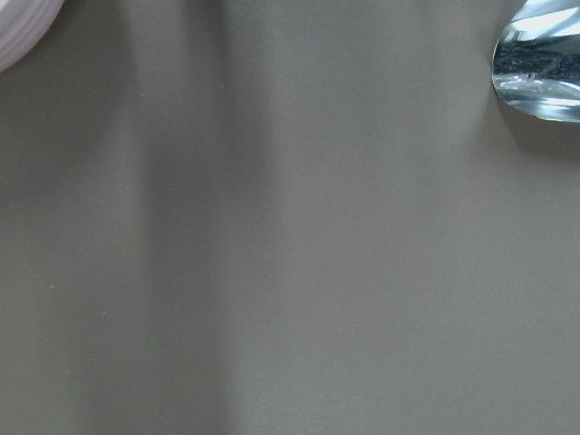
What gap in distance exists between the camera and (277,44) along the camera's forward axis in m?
0.308

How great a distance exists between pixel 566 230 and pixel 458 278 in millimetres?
70

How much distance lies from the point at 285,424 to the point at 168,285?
109 mm

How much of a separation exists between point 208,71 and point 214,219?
90mm

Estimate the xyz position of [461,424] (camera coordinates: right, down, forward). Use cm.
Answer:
(10.2, 12.3, 30.4)

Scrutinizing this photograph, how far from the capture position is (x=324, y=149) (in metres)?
0.307

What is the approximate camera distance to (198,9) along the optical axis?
0.308 m

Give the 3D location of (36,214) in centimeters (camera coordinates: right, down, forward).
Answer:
(-15.3, -0.2, 30.3)

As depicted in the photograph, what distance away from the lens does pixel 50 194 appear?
304mm

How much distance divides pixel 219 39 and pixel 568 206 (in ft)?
0.759

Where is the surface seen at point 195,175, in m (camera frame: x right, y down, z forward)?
(-0.057, -0.025, 0.305)

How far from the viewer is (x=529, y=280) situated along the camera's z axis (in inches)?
12.07

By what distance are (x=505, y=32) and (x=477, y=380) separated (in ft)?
0.678

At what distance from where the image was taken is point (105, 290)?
303 mm

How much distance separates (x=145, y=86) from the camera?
1.005 feet

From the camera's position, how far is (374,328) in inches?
11.99

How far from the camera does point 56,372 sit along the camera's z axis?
0.301 meters

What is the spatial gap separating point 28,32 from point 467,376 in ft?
0.992
